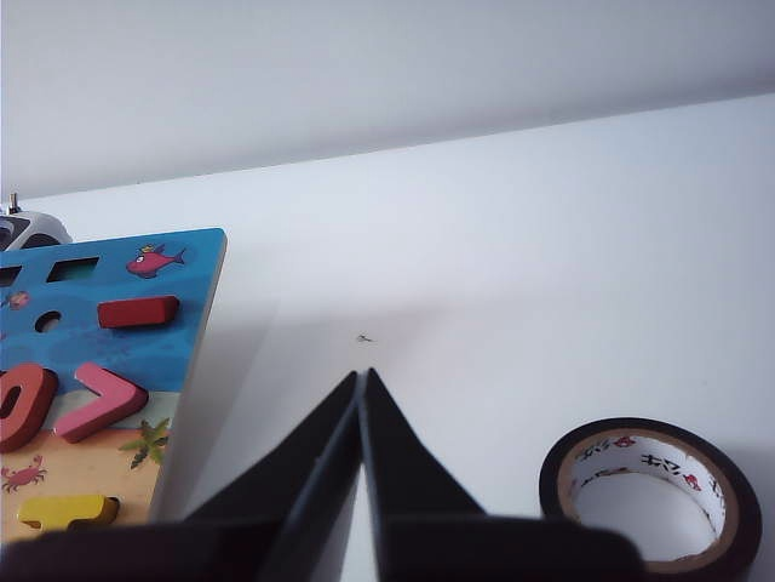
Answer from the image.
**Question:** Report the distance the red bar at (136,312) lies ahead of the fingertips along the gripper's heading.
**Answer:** Roughly 107 millimetres ahead of the tips.

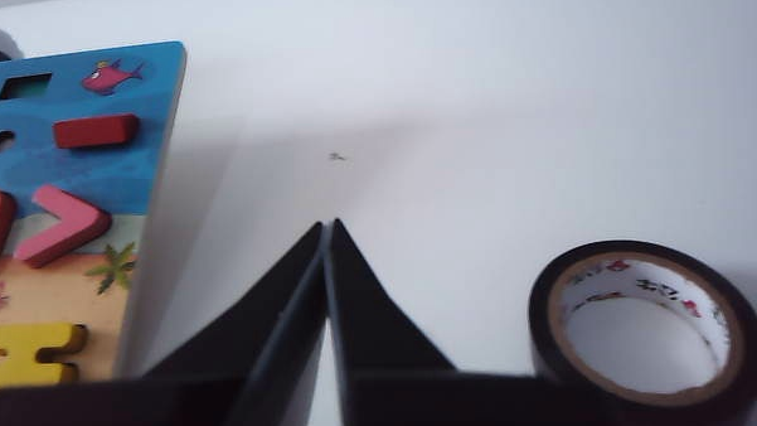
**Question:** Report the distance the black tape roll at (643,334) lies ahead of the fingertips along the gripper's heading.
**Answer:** Roughly 30 millimetres ahead of the tips.

